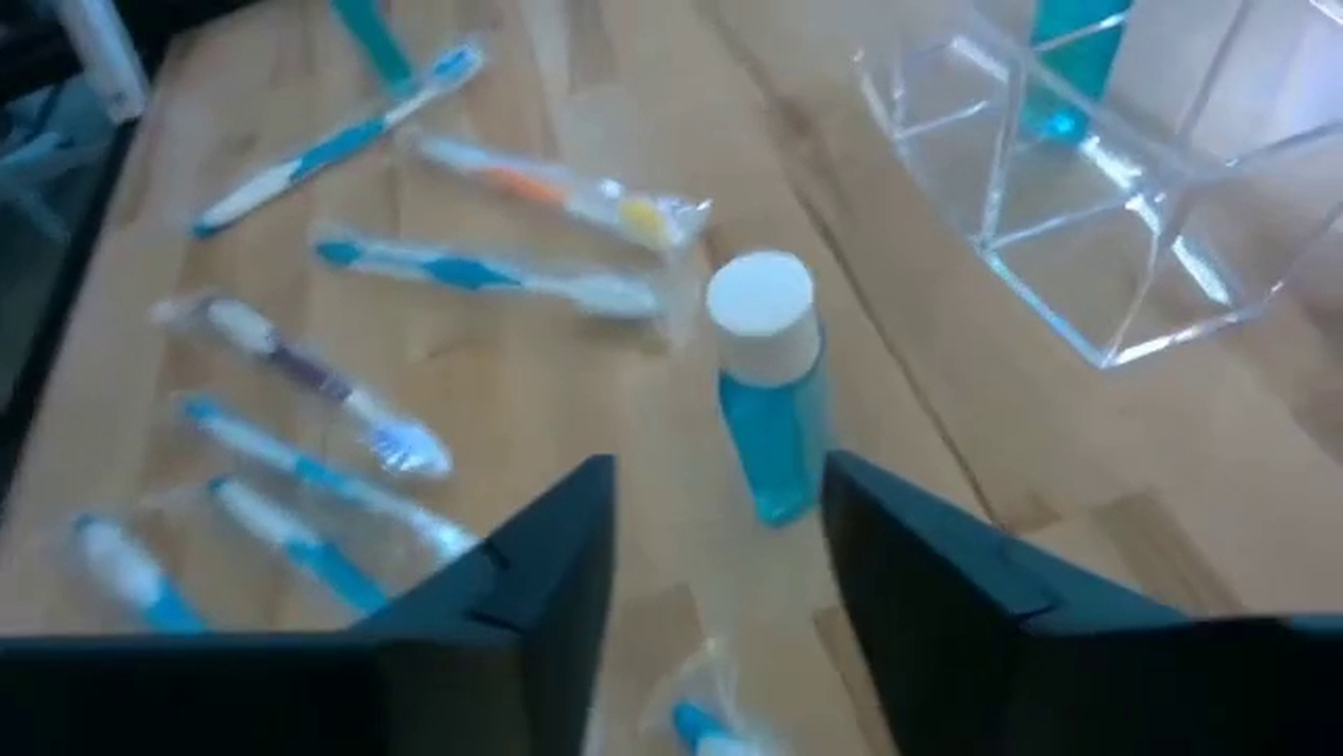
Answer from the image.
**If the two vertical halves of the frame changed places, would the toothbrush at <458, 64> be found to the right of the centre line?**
Yes.

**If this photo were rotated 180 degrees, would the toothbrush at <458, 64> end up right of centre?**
Yes.

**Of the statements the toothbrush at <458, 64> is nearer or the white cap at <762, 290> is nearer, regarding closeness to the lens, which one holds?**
The white cap is nearer.

